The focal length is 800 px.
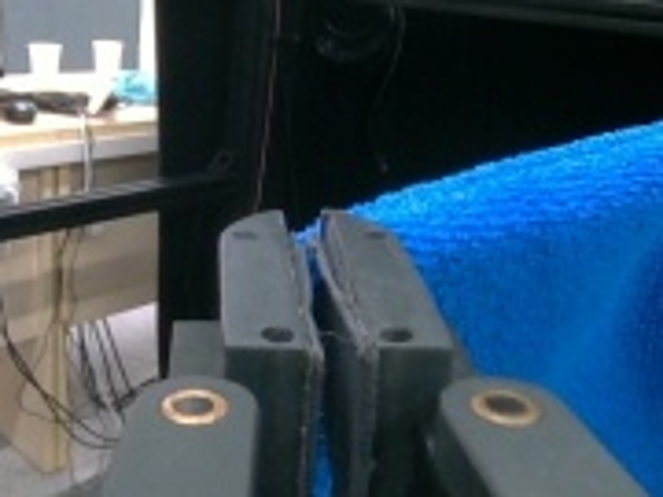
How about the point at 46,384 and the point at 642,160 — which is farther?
the point at 46,384

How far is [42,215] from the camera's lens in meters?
1.048

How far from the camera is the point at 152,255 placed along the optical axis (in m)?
1.651

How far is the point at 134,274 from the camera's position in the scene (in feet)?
5.342

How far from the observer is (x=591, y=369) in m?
0.188

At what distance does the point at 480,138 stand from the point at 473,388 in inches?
46.37

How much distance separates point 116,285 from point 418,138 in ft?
2.296

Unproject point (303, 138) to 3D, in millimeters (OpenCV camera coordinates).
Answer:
(-51, -186, 1351)

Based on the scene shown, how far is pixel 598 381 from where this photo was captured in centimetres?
19.1

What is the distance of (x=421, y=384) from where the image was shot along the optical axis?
3.20 inches

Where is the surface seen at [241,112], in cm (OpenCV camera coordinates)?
(-14.9, -22.1, 128.5)

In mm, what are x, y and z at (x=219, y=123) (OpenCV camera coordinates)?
(-190, -208, 1315)

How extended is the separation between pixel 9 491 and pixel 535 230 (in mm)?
1644

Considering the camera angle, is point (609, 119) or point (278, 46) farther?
point (278, 46)

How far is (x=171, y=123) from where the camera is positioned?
128.6 centimetres

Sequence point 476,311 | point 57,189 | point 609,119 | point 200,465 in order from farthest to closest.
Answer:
point 57,189, point 609,119, point 476,311, point 200,465

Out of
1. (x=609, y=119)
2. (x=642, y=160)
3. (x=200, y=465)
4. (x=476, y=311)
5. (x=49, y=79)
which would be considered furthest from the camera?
(x=49, y=79)

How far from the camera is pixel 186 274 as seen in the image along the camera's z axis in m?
1.377

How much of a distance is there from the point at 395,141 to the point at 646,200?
1164 millimetres

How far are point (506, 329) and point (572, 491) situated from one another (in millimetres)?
95

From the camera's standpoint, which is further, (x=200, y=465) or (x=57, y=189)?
(x=57, y=189)

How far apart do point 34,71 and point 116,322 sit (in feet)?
2.090

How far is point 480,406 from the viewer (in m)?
0.077
